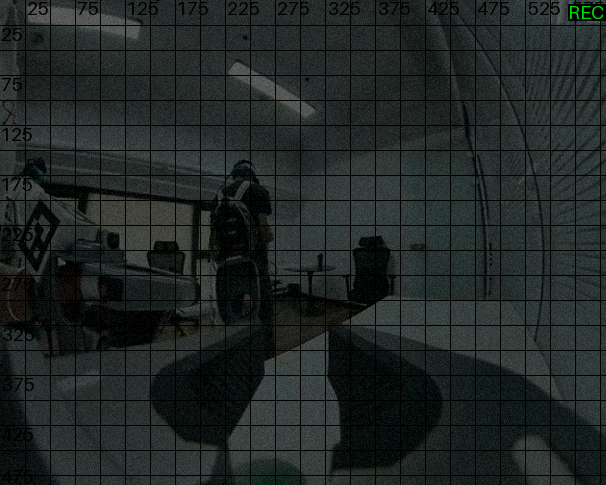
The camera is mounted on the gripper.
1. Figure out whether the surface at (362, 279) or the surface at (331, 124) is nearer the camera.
The surface at (362, 279)
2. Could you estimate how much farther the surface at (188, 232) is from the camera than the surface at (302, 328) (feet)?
2.0 ft
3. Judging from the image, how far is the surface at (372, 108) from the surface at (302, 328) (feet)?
12.4 ft
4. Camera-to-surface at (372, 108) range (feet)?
9.6 ft
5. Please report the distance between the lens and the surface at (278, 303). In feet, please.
11.9 ft
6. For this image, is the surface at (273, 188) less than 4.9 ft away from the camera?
No
